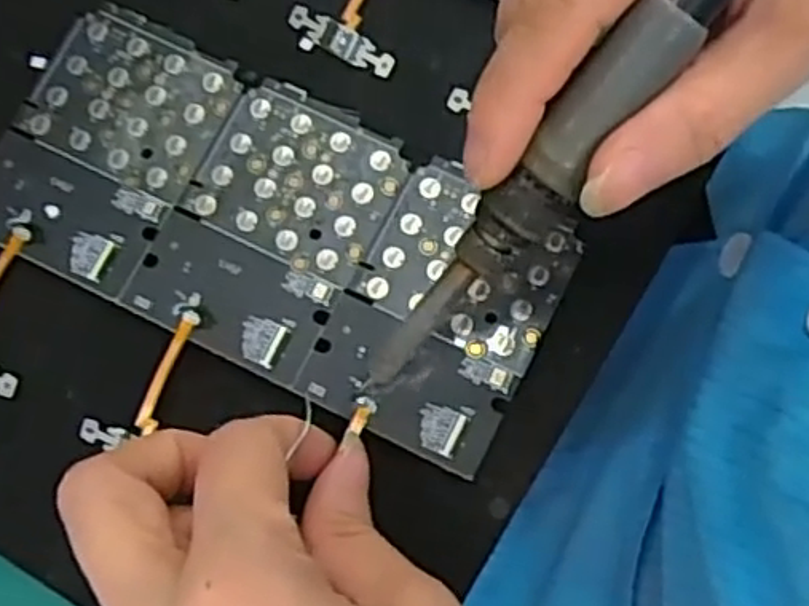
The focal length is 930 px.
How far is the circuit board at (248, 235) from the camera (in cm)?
26.5
